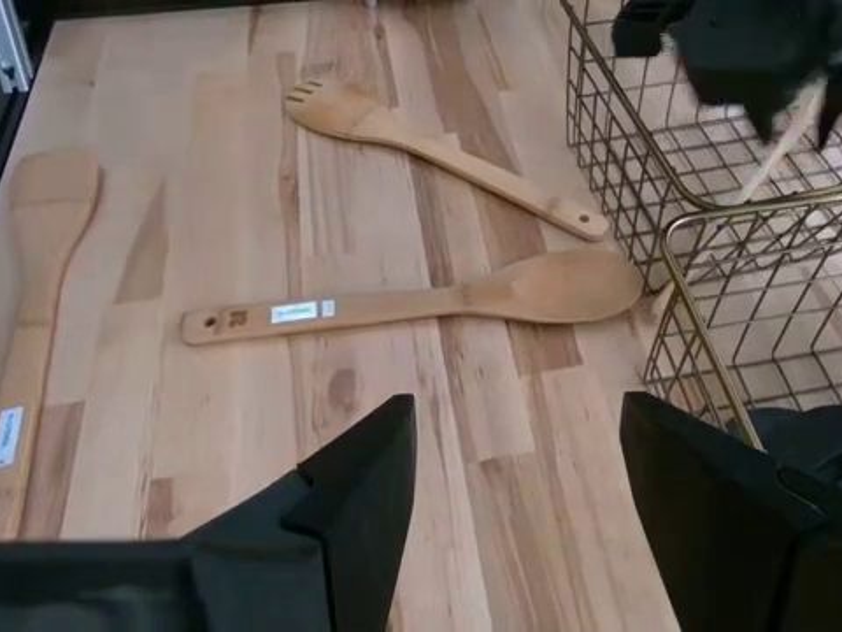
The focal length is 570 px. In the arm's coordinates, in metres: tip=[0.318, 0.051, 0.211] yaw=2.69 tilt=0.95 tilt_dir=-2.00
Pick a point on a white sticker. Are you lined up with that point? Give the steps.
White sticker: pixel (9, 427)
Going straight down, the gripper lands at: (508, 590)
Gap right in the image: about -0.288 m
Gap up in the image: about 0.084 m
Image right, in the arm's axes = (cos(yaw), sin(yaw)) = (cos(2.69), sin(2.69)) = (-0.900, 0.436)
Image up, in the arm's axes = (-sin(yaw), cos(yaw)) = (-0.436, -0.900)
Move = gap right * image right + gap up * image up = -0.288 * (-0.900, 0.436) + 0.084 * (-0.436, -0.900) = (0.223, -0.201) m
New position = tip + move = (0.318, 0.051) + (0.223, -0.201) = (0.541, -0.150) m
Length of the move = sqrt(0.223^2 + (-0.201)^2) = 0.300 m
Lined up (within 0.02 m)? 0.300 >= 0.02, so no
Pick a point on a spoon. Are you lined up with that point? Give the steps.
Spoon: pixel (574, 287)
Going straight down, the gripper lands at: (508, 590)
Gap right in the image: about 0.052 m
Gap up in the image: about 0.193 m
Image right, in the arm's axes = (cos(yaw), sin(yaw)) = (cos(2.69), sin(2.69)) = (-0.900, 0.436)
Image up, in the arm's axes = (-sin(yaw), cos(yaw)) = (-0.436, -0.900)
Move = gap right * image right + gap up * image up = 0.052 * (-0.900, 0.436) + 0.193 * (-0.436, -0.900) = (-0.131, -0.151) m
New position = tip + move = (0.318, 0.051) + (-0.131, -0.151) = (0.187, -0.100) m
Length of the move = sqrt((-0.131)^2 + (-0.151)^2) = 0.200 m
Lined up (within 0.02 m)? 0.200 >= 0.02, so no
